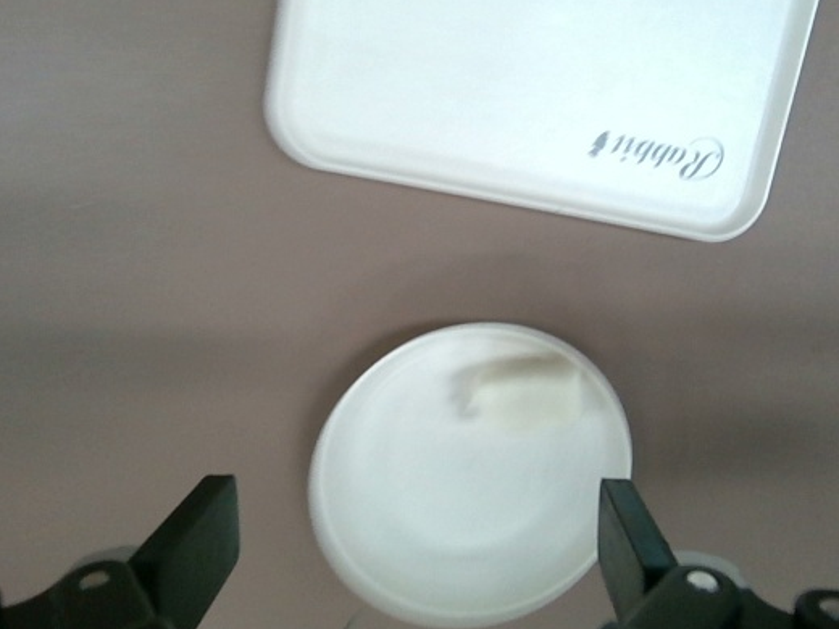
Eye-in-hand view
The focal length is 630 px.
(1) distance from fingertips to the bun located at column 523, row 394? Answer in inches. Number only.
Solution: 9
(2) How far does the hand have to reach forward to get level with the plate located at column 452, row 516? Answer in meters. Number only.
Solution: 0.24
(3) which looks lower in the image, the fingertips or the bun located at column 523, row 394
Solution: the fingertips
